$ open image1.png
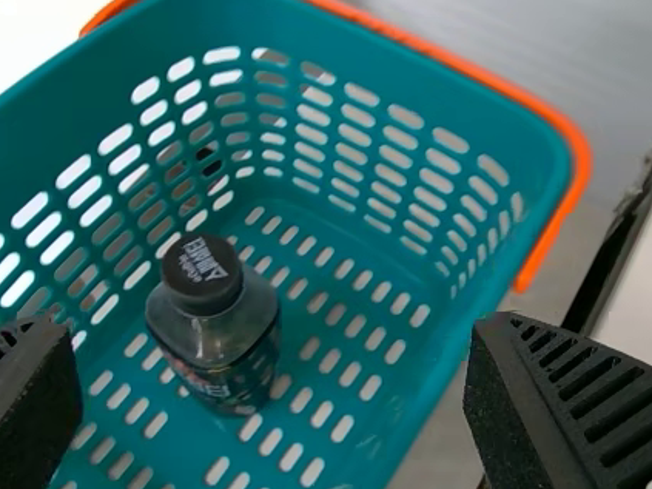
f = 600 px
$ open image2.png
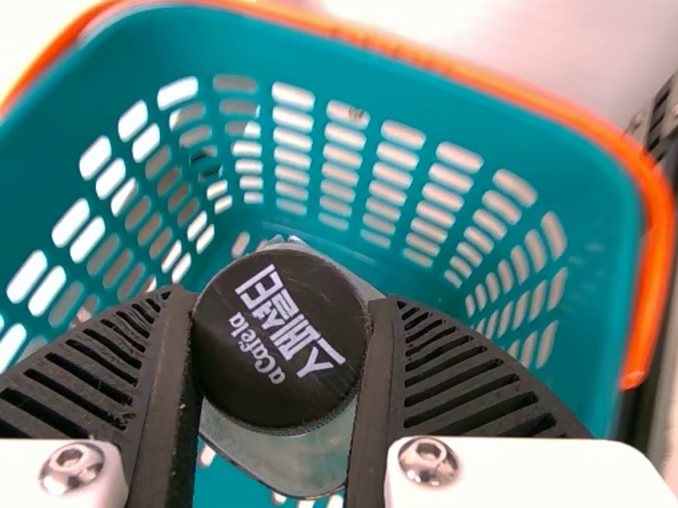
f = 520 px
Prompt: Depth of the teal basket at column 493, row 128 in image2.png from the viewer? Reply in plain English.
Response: Maybe 0.263 m.

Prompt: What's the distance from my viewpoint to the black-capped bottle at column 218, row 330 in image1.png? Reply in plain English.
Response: Its depth is about 0.309 m.

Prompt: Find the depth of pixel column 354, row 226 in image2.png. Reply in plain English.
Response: Maybe 0.383 m.

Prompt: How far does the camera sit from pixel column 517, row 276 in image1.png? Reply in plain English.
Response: Roughly 0.262 m.

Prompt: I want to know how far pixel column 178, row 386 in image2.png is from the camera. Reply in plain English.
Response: Close to 0.089 m.

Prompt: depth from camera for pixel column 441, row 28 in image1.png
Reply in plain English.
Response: 0.703 m or so.

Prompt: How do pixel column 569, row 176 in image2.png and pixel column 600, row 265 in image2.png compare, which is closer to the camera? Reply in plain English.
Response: Looks like pixel column 600, row 265 in image2.png.

